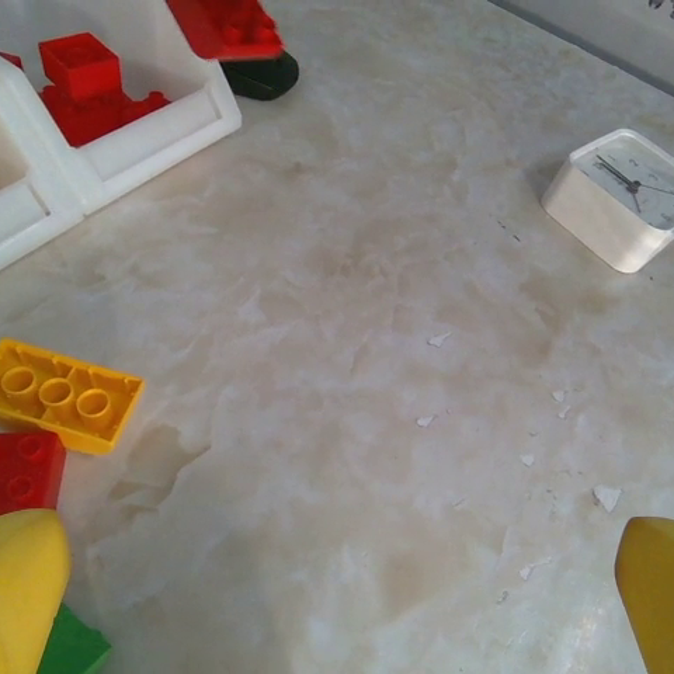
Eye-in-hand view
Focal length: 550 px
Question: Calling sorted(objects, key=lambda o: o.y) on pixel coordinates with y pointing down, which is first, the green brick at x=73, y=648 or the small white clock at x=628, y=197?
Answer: The small white clock

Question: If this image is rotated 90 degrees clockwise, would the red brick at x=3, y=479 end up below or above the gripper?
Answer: Above

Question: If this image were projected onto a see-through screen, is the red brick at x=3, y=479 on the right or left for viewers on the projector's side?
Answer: Left

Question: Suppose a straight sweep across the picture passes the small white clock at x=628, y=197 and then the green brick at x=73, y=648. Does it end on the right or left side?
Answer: Left

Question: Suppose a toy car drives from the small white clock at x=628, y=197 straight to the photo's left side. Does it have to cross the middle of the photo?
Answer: Yes

